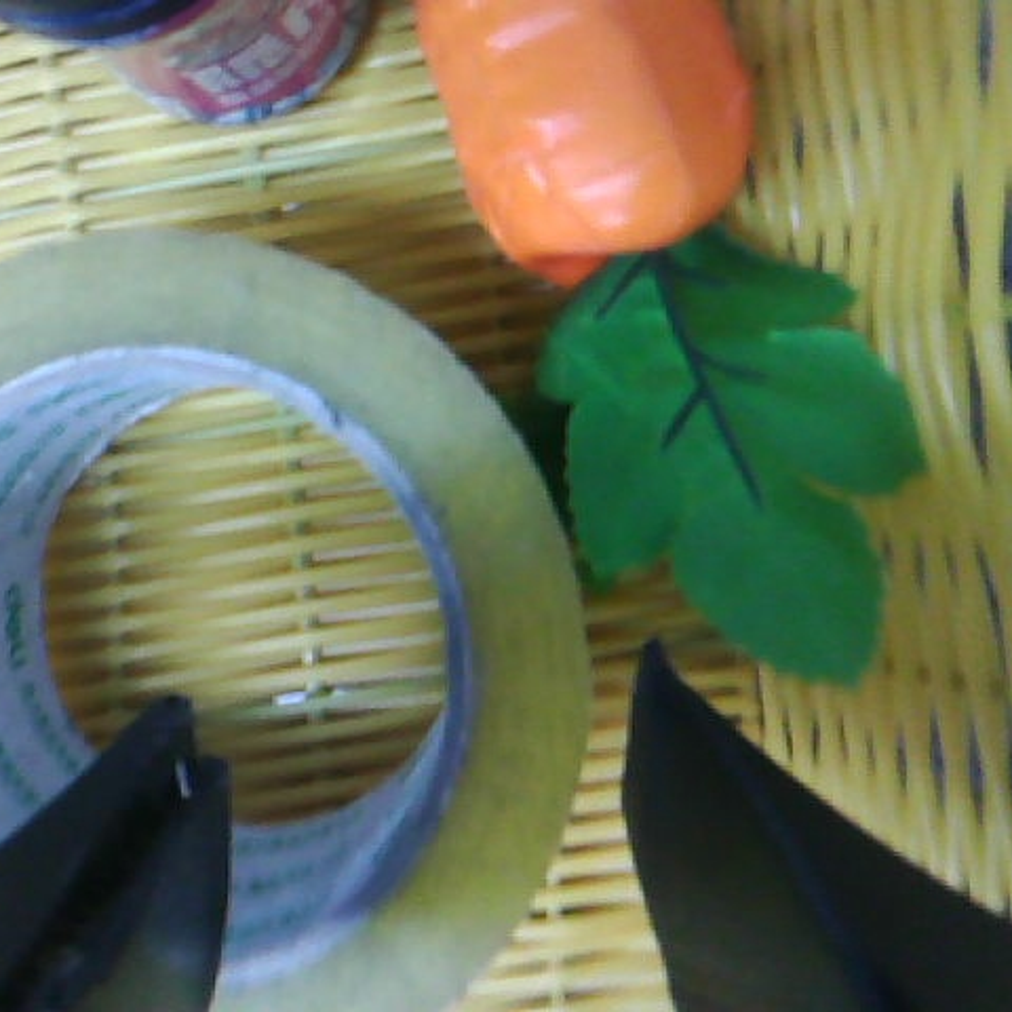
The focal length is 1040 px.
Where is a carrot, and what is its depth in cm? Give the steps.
Position in the image: (599, 114)
Endpoints: (454, 142), (749, 142)
Apparent size = 749 - 454 = 295 px
True size ≈ 4.0 cm
Depth = focal length * true size / apparent size = 1040 * 4.0 / 295 = 14.1 cm
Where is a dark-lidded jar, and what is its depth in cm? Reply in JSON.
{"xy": [216, 62], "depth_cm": 14.1}
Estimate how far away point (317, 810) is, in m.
0.184
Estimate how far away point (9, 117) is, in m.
0.183
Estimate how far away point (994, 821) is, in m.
0.135
